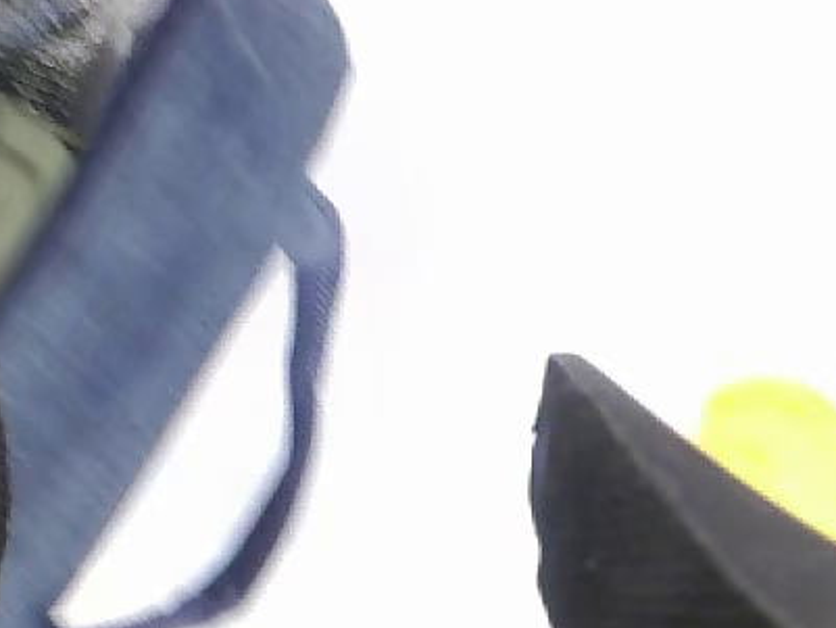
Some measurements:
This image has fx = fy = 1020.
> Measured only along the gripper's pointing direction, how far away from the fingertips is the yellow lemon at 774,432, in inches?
~6.4 in
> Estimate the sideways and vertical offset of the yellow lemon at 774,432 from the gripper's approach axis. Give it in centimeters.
16.4 cm right; 12.4 cm down
